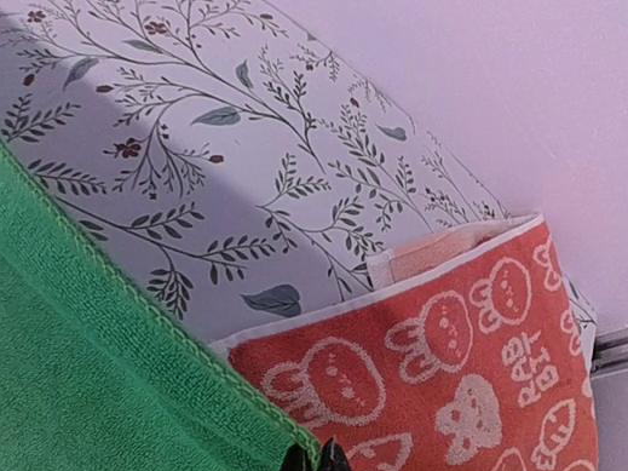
Question: The spot at pixel (482, 170): how much farther than the spot at pixel (81, 171) (cm)? Answer in JSON.
Answer: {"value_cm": 12.9}

Question: What's the range from the camera to the spot at pixel (157, 251) (cm)? Answer in JSON.
Answer: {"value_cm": 19.5}

Question: From where this photo was taken, how far away is the spot at pixel (586, 271) (cm)? Answer in JSON.
Answer: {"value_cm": 32.5}

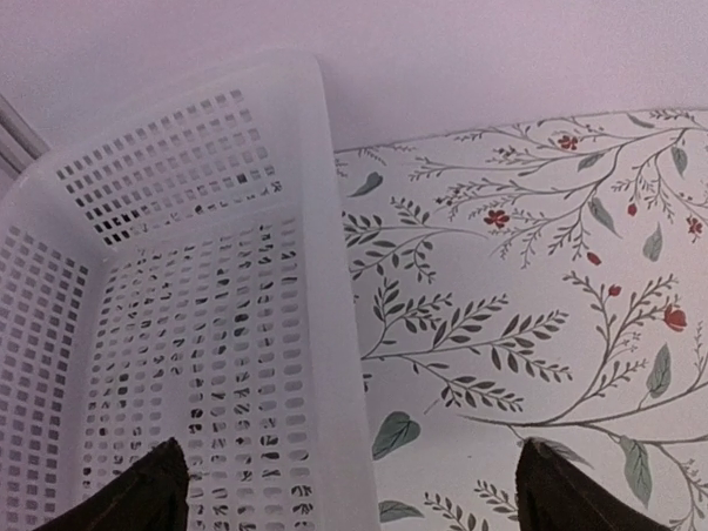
Question: The spot at pixel (202, 28): how much farther than the spot at pixel (314, 148) (cm)? Answer in JSON.
Answer: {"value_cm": 4.6}

Question: What's the range from the camera to the spot at pixel (438, 370) (cm)? Answer in JSON.
Answer: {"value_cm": 20.4}

Question: From where this photo was taken, how far away is the spot at pixel (73, 387) (cm)? Answer in JSON.
Answer: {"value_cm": 24.4}

